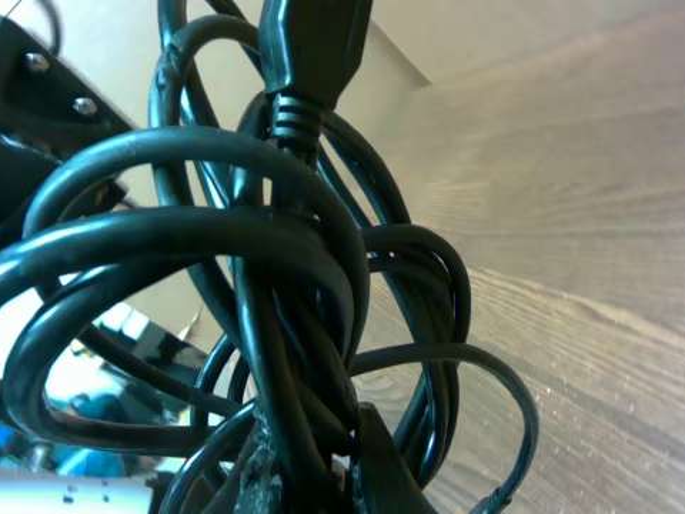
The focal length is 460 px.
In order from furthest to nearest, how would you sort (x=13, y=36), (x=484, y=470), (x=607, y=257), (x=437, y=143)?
(x=437, y=143) → (x=607, y=257) → (x=484, y=470) → (x=13, y=36)

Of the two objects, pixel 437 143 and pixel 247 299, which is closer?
pixel 247 299

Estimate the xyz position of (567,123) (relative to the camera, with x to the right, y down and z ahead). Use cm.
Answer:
(26.9, -16.0, 55.4)

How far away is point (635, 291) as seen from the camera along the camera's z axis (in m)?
0.363

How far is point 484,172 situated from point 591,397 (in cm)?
36.4

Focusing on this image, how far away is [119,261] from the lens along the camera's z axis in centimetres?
6.7

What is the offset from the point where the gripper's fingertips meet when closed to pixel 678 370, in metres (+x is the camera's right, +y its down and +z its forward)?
(0.225, 0.041, 0.214)

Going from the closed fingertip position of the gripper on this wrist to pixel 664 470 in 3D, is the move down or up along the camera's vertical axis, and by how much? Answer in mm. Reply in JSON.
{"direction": "down", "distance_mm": 96}

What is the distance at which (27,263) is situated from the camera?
0.062 metres

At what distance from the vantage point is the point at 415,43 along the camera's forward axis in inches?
36.15

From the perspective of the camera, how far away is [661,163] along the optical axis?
0.415m

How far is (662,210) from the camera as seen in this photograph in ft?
1.270

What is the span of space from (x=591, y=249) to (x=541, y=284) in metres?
0.054

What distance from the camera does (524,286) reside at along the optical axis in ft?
1.500

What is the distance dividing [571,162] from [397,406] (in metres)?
0.327

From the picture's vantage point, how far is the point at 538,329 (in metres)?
0.414

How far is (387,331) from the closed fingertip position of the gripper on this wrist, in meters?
0.502

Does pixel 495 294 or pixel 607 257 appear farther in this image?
pixel 495 294

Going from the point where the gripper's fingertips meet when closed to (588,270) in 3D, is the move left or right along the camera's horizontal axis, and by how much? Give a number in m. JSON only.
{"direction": "right", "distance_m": 0.218}

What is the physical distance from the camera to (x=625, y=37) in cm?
56.2

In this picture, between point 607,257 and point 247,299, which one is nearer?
point 247,299

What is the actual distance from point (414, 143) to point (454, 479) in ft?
2.066

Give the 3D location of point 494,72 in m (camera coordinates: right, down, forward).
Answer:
(0.259, -0.315, 0.788)

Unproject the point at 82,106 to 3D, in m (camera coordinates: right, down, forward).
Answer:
(-0.097, -0.056, 0.170)

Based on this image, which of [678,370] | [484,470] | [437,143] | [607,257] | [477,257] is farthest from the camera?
[437,143]

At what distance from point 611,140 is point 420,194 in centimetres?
30.2

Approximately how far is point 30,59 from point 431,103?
33.88 inches
